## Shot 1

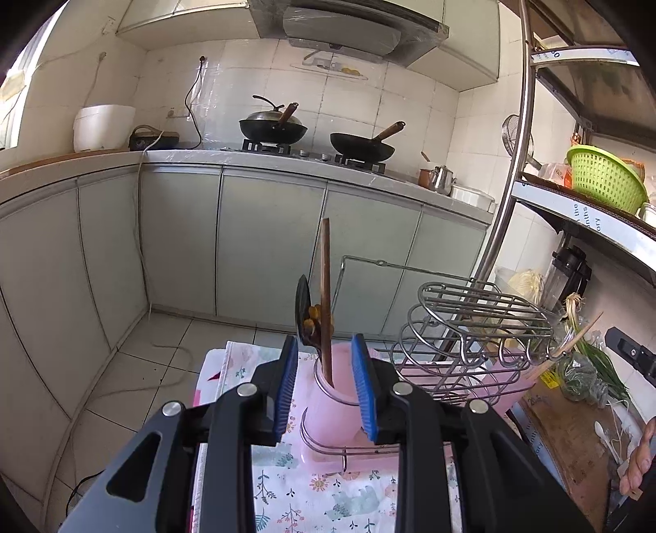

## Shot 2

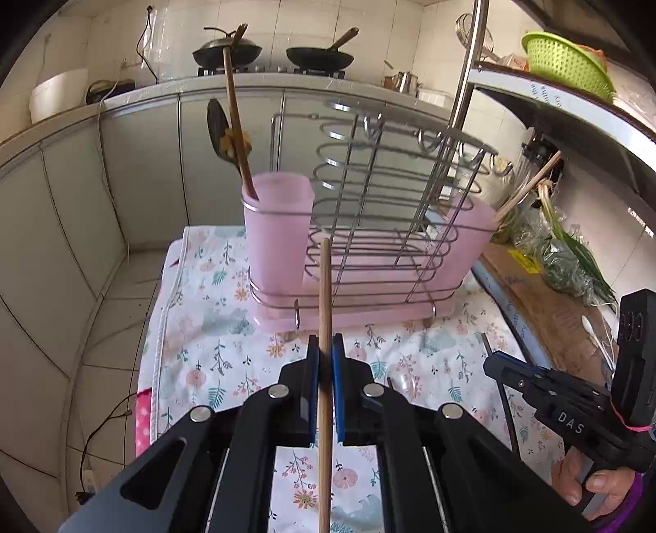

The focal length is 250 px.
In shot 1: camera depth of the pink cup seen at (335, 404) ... 19.4 cm.
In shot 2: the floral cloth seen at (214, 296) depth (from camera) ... 30.4 cm.
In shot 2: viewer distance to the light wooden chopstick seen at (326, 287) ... 14.0 cm.
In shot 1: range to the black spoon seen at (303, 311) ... 16.1 cm.
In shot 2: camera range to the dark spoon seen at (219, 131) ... 15.0 cm.
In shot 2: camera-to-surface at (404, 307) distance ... 29.9 cm.
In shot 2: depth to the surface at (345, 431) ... 6.5 cm.
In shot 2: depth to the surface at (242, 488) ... 4.0 cm.
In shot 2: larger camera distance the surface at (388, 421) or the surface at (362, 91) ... The surface at (362, 91).
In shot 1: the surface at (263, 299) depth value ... 106.5 cm.
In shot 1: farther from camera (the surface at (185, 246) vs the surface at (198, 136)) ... The surface at (198, 136).
